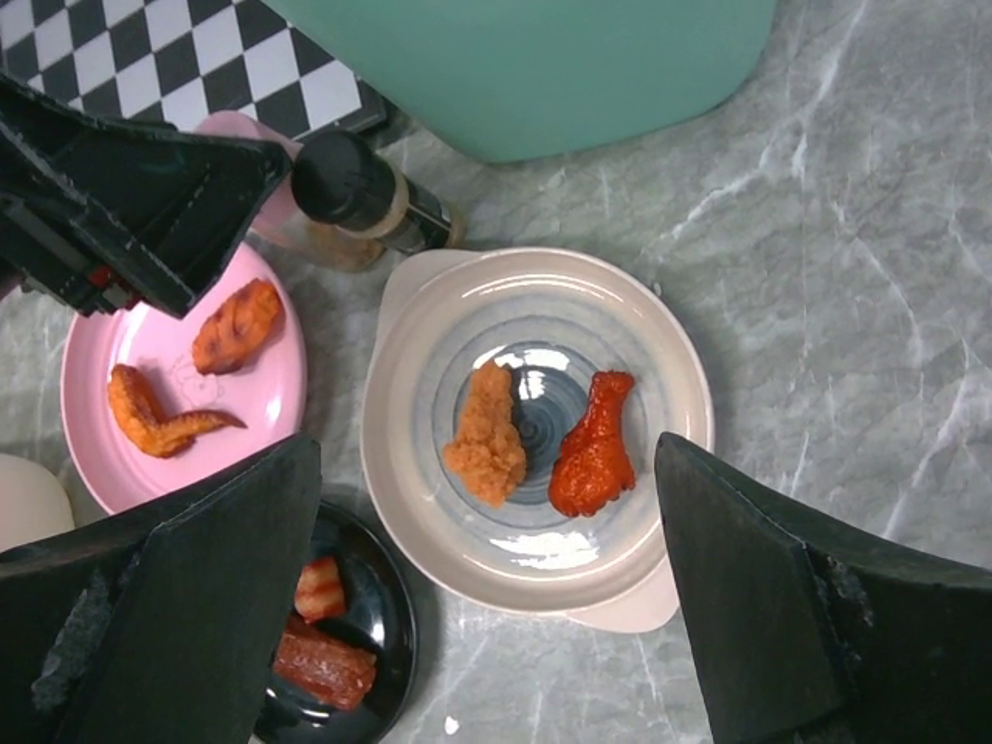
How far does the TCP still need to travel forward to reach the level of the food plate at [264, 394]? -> 15.2 centimeters
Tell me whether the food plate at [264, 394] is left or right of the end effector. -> left
